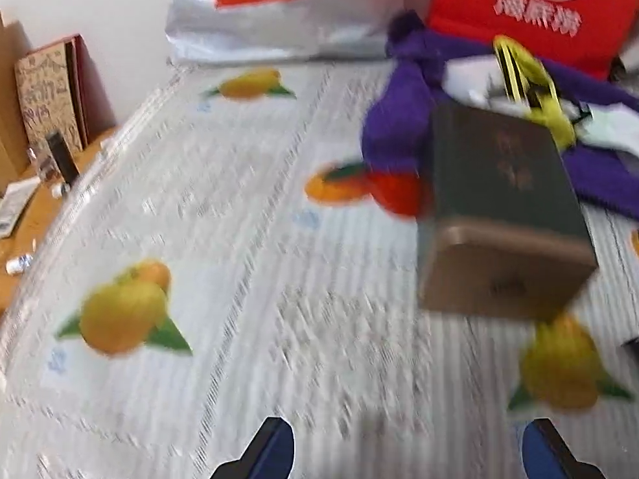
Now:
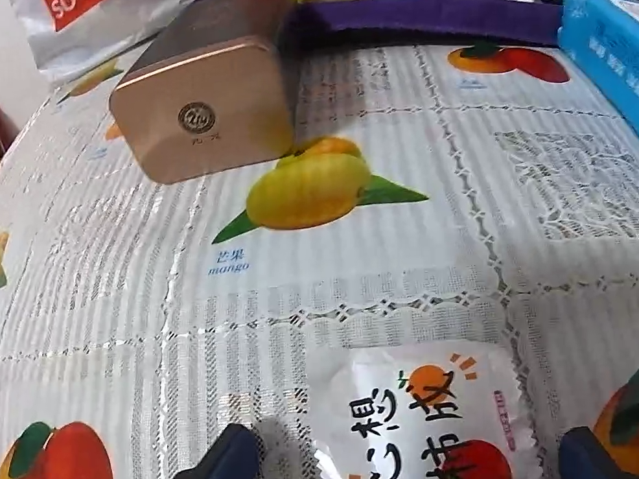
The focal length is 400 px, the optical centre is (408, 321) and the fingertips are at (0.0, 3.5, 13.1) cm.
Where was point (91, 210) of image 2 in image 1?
[327, 304]
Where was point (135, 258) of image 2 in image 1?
[423, 398]
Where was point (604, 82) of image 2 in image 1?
out of view
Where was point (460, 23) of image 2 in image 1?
out of view
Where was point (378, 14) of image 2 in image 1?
[598, 182]
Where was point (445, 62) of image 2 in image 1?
[629, 242]
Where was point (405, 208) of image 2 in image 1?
[625, 408]
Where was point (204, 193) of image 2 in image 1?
[475, 341]
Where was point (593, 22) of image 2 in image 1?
out of view
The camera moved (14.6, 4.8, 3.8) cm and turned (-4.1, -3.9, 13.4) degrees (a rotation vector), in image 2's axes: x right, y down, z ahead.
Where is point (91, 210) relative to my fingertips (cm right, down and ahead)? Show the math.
In image 1: (327, 304)
Lens distortion: too large to triangulate
Estimated depth: about 16.3 cm
Right of the camera: about -17.6 cm
Down from the camera: about -6.2 cm
From the fingertips = (right, down, depth) - fingertips = (-17.6, -6.2, 16.3) - (0.0, 3.5, 13.1) = (-17.6, -9.7, 3.2) cm
Between the fingers? no
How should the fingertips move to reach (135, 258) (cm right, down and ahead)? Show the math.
In image 1: (423, 398)
Lens distortion: too large to triangulate
Estimated depth: about 14.5 cm
Right of the camera: about -12.1 cm
Down from the camera: about -2.8 cm
From the fingertips = (right, down, depth) - fingertips = (-12.1, -2.8, 14.5) - (0.0, 3.5, 13.1) = (-12.1, -6.3, 1.4) cm
Between the fingers? no
